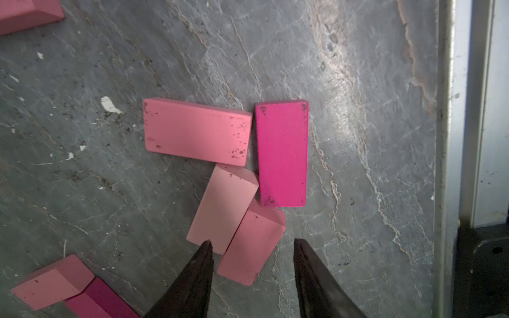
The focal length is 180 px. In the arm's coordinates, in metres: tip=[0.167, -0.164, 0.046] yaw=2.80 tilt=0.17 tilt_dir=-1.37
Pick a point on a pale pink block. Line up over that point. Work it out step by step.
Pale pink block: at (223, 209)
Spot straight below the gripper: (257, 220)
Gap right in the picture ≈ -0.023 m
Gap up in the picture ≈ 0.007 m
Picture right, in the arm's axes = (cos(yaw), sin(yaw)) = (cos(2.80), sin(2.80)) = (-0.942, 0.335)
Picture up, in the arm's axes = (-sin(yaw), cos(yaw)) = (-0.335, -0.942)
Move = gap right * picture right + gap up * picture up = -0.023 * (-0.942, 0.335) + 0.007 * (-0.335, -0.942) = (0.019, -0.014) m
Target = tip + move = (0.167, -0.164) + (0.019, -0.014) = (0.186, -0.178) m
Length of the move = sqrt(0.019^2 + (-0.014)^2) = 0.024 m
Lined up to begin with (within 0.02 m)? 0.024 >= 0.02, so no
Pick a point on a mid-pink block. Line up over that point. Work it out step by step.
Mid-pink block: at (248, 255)
Spot straight below the gripper: (257, 220)
Gap right in the picture ≈ -0.007 m
Gap up in the picture ≈ -0.030 m
Picture right, in the arm's axes = (cos(yaw), sin(yaw)) = (cos(2.80), sin(2.80)) = (-0.942, 0.335)
Picture up, in the arm's axes = (-sin(yaw), cos(yaw)) = (-0.335, -0.942)
Move = gap right * picture right + gap up * picture up = -0.007 * (-0.942, 0.335) + (-0.030) * (-0.335, -0.942) = (0.017, 0.026) m
Target = tip + move = (0.167, -0.164) + (0.017, 0.026) = (0.184, -0.138) m
Length of the move = sqrt(0.017^2 + 0.026^2) = 0.031 m
Lined up to begin with (within 0.02 m)? 0.031 >= 0.02, so no
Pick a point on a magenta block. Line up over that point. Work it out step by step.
Magenta block: at (281, 154)
Spot straight below the gripper: (257, 220)
Gap right in the picture ≈ 0.014 m
Gap up in the picture ≈ 0.044 m
Picture right, in the arm's axes = (cos(yaw), sin(yaw)) = (cos(2.80), sin(2.80)) = (-0.942, 0.335)
Picture up, in the arm's axes = (-sin(yaw), cos(yaw)) = (-0.335, -0.942)
Move = gap right * picture right + gap up * picture up = 0.014 * (-0.942, 0.335) + 0.044 * (-0.335, -0.942) = (-0.028, -0.037) m
Target = tip + move = (0.167, -0.164) + (-0.028, -0.037) = (0.139, -0.201) m
Length of the move = sqrt((-0.028)^2 + (-0.037)^2) = 0.046 m
Lined up to begin with (within 0.02 m)? 0.046 >= 0.02, so no
